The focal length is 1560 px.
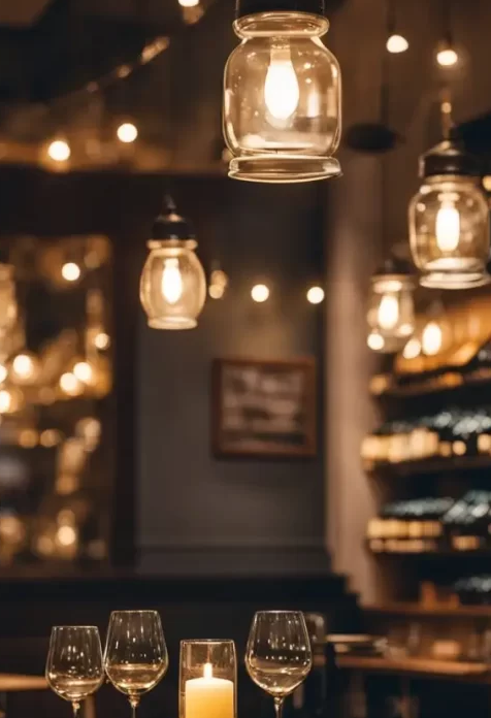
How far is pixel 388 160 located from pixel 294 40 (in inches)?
211

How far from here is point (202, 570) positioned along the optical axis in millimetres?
7504

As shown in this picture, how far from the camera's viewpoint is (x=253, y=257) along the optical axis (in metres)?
7.89

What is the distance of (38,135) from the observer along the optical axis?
8.03 meters

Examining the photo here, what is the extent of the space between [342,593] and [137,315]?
5.54ft

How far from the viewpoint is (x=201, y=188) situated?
25.7 feet

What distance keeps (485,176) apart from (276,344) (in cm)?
162

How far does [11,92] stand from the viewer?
816cm

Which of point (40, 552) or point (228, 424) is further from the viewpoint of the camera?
point (40, 552)

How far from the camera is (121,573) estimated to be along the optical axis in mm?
7329

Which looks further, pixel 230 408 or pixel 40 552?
pixel 40 552

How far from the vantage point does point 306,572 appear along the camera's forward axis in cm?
764

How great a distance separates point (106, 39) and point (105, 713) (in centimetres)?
468

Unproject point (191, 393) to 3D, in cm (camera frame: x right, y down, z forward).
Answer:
(-27, 17, 766)

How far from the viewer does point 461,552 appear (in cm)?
668

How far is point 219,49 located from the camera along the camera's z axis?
8274 mm

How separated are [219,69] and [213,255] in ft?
3.43

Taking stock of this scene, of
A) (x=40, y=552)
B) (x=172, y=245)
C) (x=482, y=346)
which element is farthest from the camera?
(x=40, y=552)

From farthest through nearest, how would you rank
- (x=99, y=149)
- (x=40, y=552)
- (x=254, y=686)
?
(x=40, y=552), (x=99, y=149), (x=254, y=686)

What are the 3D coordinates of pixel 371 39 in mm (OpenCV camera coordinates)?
(634, -1602, 7874)

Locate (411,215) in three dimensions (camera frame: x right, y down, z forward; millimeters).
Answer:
(377, -327, 3559)

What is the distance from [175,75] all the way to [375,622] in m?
3.00

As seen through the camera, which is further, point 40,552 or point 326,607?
point 40,552
